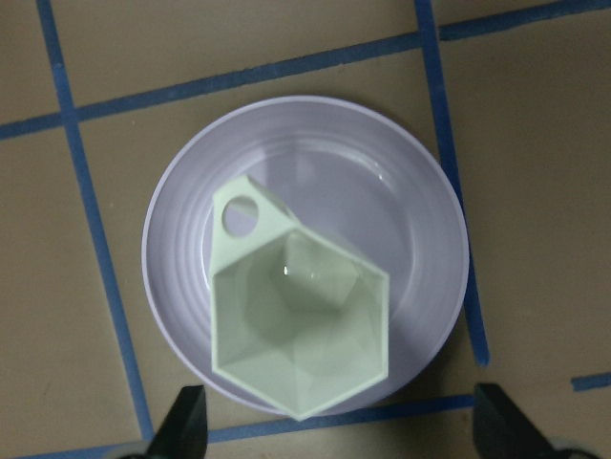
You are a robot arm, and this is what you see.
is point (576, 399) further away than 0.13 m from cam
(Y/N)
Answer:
Y
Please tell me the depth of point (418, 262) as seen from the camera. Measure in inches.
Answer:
11.1 in.
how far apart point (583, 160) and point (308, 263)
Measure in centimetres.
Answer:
Straight line: 18.3 cm.
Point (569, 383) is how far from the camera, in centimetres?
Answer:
Somewhere near 29.1 cm.
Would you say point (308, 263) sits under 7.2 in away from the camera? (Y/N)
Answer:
N
